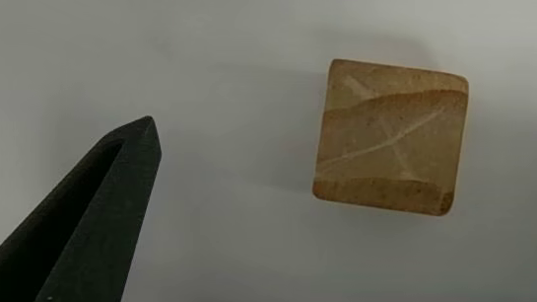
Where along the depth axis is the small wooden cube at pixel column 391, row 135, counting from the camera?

11 cm

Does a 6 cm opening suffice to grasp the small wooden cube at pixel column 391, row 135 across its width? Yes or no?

yes

